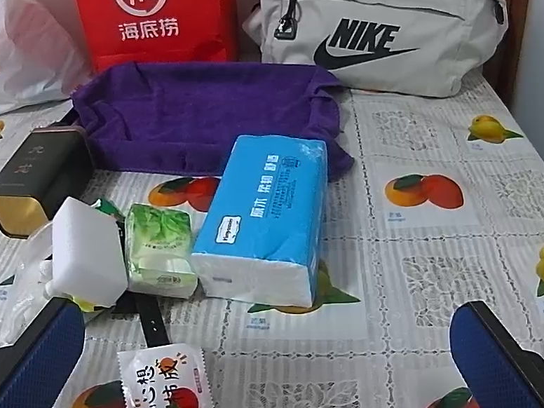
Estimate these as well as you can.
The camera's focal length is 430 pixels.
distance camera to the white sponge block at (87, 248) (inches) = 11.6
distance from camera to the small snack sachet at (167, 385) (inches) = 10.7
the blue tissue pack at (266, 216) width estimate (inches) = 3.5
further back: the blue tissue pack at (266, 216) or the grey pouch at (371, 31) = grey pouch
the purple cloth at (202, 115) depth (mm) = 558
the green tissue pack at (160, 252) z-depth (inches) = 12.9
